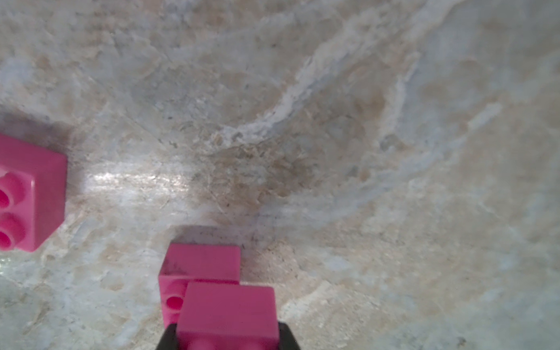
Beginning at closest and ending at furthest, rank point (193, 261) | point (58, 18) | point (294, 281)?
point (58, 18) → point (193, 261) → point (294, 281)

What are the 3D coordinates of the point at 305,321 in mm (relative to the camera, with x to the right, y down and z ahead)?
(12, 69, 140)

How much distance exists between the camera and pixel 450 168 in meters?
0.114

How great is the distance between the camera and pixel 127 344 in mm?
136

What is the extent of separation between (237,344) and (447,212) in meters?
0.096

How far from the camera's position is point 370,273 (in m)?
0.131

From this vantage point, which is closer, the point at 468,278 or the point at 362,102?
the point at 362,102

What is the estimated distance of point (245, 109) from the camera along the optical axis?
0.096m

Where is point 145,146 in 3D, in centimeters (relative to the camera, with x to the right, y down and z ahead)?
(-5.1, -1.0, 9.6)

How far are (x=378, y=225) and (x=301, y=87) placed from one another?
63 mm

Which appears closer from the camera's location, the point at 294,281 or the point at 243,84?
the point at 243,84

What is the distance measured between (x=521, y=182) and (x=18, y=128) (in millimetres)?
191

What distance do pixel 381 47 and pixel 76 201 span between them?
0.126 m

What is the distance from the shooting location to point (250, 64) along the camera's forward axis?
91 mm

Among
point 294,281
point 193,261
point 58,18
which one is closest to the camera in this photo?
point 58,18

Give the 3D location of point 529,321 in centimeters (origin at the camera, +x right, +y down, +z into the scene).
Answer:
(11.8, 6.6, 15.2)

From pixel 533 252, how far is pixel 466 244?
0.094 ft

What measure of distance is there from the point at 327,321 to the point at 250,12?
0.435 feet

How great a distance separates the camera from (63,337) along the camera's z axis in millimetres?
130

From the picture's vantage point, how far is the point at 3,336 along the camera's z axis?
0.413 ft

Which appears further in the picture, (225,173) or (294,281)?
(294,281)

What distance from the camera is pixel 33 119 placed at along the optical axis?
3.44 inches

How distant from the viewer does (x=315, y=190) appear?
0.112m
